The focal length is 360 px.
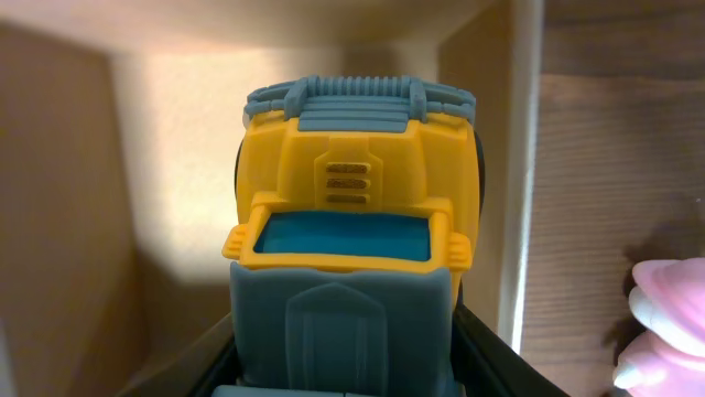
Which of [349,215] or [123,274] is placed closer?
[349,215]

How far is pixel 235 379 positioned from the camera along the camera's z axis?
0.259 feet

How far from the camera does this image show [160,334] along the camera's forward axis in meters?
0.222

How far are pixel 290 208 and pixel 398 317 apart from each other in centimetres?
3.0

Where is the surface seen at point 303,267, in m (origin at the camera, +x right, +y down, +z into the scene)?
(-0.008, 0.013, 0.066)

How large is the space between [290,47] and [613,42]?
183 millimetres

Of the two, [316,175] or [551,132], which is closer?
[316,175]

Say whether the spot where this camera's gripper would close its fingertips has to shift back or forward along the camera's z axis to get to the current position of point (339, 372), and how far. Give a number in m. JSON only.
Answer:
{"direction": "back", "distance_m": 0.027}

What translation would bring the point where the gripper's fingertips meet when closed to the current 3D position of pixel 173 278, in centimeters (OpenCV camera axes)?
(-10.7, 1.5, 12.2)

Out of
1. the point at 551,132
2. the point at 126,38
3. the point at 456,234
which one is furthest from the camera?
the point at 551,132

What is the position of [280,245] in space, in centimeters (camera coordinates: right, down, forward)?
(-1.3, 0.9, 6.9)

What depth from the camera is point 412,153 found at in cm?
7.0

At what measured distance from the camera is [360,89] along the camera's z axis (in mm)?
80

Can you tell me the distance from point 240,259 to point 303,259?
0.47 inches

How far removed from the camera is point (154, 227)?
0.212m

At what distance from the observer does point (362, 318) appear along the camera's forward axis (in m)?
0.065

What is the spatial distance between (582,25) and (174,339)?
1.000 ft

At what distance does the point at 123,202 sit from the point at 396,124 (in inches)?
7.60

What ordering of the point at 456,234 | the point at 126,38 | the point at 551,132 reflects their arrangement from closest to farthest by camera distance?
the point at 456,234, the point at 126,38, the point at 551,132

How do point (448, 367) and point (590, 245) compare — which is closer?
point (448, 367)

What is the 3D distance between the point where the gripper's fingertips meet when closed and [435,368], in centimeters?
3.3

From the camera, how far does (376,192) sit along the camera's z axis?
72 mm

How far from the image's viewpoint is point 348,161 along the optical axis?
71 mm

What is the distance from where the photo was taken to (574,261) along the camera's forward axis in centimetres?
22.6

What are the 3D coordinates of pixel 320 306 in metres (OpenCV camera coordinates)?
(-0.005, 0.020, 0.065)

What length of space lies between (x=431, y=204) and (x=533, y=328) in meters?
0.211

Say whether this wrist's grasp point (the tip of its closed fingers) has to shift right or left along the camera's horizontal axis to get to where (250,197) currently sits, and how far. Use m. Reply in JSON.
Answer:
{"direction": "left", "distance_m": 0.021}
